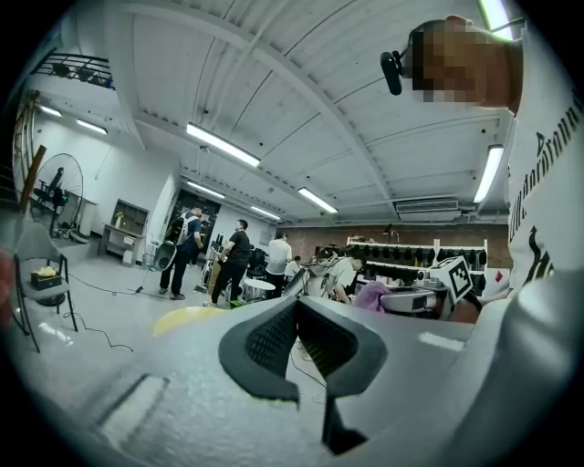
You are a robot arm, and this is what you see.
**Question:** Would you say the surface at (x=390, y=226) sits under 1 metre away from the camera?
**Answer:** Nope.

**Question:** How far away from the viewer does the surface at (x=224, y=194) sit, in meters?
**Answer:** 4.47

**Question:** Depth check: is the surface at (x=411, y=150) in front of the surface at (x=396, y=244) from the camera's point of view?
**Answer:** Yep.

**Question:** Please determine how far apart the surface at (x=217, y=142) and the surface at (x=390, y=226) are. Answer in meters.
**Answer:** 3.91

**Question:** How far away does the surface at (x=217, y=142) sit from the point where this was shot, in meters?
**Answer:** 1.68

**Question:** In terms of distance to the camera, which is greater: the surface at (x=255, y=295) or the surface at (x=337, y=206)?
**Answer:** surface at (x=337, y=206)

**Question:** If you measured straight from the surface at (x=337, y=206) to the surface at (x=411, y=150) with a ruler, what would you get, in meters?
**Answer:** 2.52

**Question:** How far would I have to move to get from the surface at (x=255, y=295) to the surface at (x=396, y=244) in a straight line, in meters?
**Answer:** 3.44

